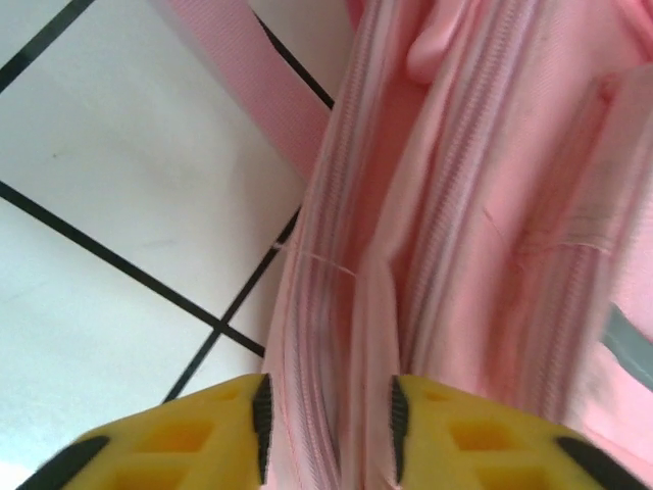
50 millimetres — is the point at (x=187, y=417) closer than that to the camera?

Nope

distance from the point at (x=187, y=417) to the point at (x=49, y=281)?

85 millimetres

Say which is nearer to the lens: the point at (x=94, y=172) or the point at (x=283, y=204).

The point at (x=94, y=172)

What depth would a depth sensor at the camera report for the point at (x=49, y=281)?

125 millimetres

